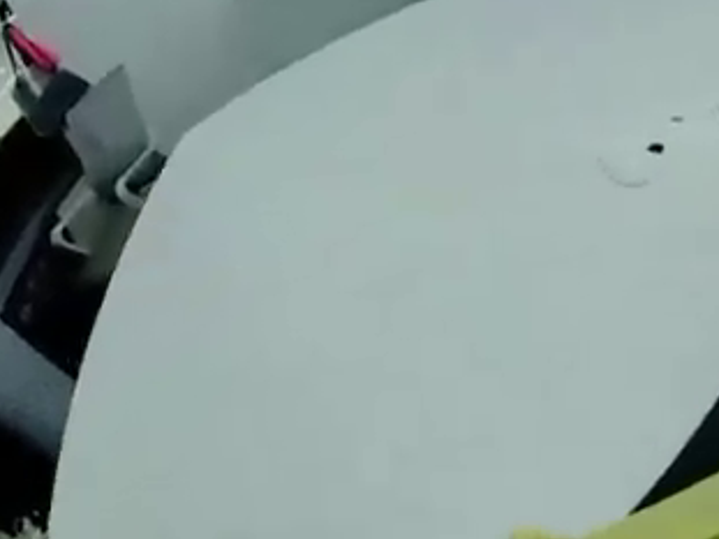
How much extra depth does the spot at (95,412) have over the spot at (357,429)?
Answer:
about 14.0 centimetres
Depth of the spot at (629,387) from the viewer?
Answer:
about 15.3 centimetres
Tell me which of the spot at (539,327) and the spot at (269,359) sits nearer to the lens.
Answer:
the spot at (539,327)
